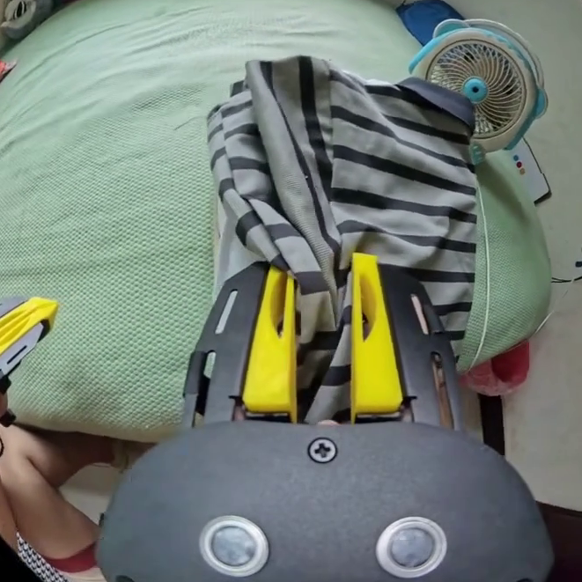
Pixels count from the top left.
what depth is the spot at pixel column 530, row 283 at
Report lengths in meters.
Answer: 0.429
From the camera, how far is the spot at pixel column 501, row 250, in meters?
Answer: 0.418
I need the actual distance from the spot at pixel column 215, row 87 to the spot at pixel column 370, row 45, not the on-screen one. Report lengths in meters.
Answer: 0.544
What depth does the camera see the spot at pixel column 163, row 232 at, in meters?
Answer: 0.331
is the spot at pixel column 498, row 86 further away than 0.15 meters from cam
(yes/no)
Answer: Yes
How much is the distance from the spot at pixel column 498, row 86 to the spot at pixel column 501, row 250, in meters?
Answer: 0.365
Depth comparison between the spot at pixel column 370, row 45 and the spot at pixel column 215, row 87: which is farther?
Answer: spot at pixel column 370, row 45
